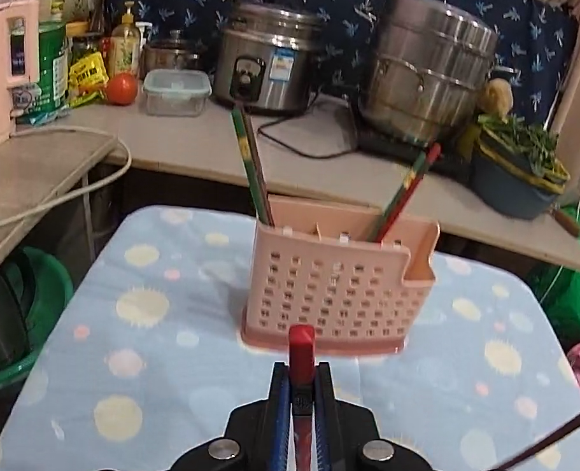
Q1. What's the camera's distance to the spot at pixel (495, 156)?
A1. 72.4 cm

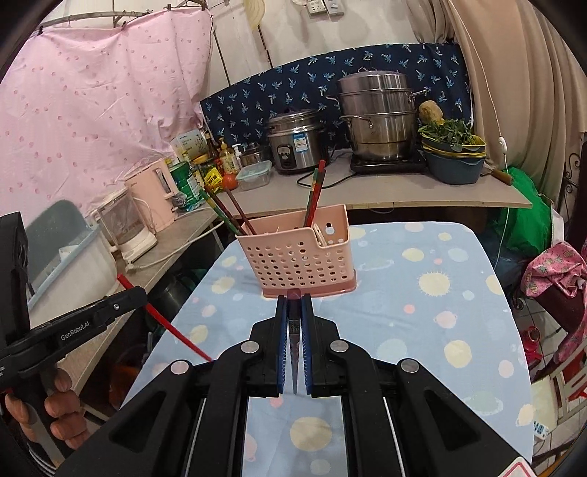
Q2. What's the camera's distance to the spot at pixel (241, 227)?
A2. 40.8 cm

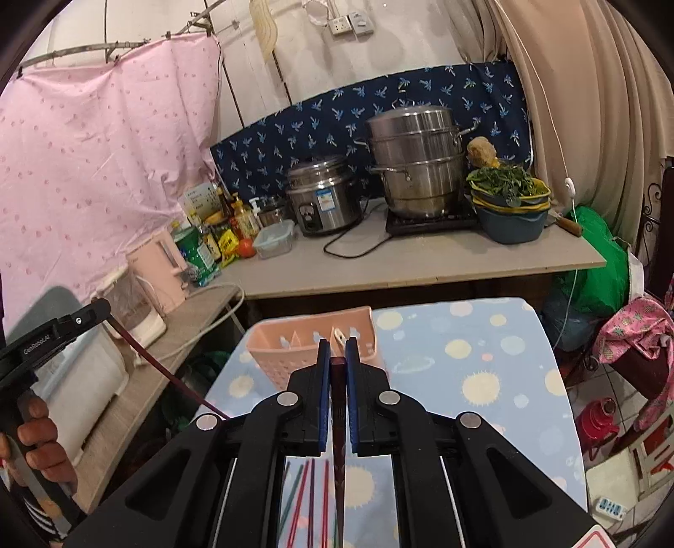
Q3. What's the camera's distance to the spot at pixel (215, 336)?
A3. 83.4 cm

